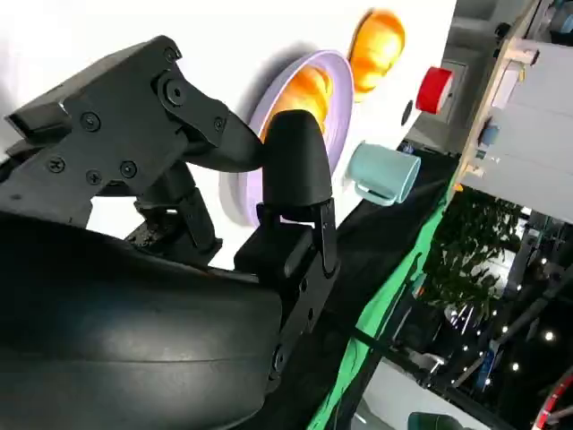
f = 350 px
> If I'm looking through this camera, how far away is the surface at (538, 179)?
Roughly 2.26 m from the viewpoint.
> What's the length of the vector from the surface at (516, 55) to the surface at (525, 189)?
I'd say 0.93 m.
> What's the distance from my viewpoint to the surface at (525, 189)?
Close to 2.35 m.
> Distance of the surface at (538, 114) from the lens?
It's about 2.00 m away.
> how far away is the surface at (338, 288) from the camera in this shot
Roughly 0.96 m.
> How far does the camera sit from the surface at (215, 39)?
Approximately 0.23 m.
